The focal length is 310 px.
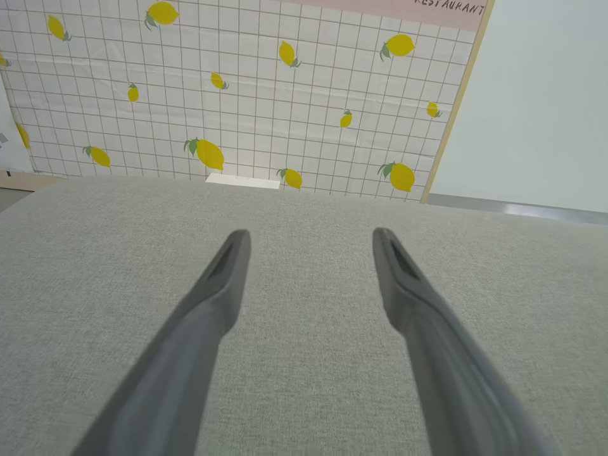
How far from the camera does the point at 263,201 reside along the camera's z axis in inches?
16.10

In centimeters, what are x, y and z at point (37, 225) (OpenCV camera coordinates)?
(-29.4, -0.3, 32.6)

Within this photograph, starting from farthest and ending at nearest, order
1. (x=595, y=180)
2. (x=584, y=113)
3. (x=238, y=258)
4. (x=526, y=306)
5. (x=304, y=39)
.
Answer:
(x=595, y=180) → (x=584, y=113) → (x=304, y=39) → (x=526, y=306) → (x=238, y=258)

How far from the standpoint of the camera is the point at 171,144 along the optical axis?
35.69 inches

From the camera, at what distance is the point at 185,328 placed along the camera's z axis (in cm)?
7.1

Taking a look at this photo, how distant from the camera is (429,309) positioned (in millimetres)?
76

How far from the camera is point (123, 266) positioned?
0.274 meters

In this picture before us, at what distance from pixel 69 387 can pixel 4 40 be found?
104.4cm

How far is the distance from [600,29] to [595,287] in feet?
3.460

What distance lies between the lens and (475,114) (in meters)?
1.026

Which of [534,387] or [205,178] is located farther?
[205,178]

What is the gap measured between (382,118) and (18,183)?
1.209 metres

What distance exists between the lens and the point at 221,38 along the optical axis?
2.457 feet

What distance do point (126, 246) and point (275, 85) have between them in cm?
66.1

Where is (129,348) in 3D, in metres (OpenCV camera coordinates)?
(-0.119, 0.082, 0.208)

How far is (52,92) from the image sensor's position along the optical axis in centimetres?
82.1

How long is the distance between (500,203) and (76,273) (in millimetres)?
1361

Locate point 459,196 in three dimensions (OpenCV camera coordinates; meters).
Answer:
(0.598, -0.123, 1.193)

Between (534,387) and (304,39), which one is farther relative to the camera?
(304,39)

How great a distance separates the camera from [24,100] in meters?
0.831

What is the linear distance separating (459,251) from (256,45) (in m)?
0.703

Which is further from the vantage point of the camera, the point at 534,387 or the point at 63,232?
the point at 63,232

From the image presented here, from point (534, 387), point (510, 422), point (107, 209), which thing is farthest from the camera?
point (107, 209)
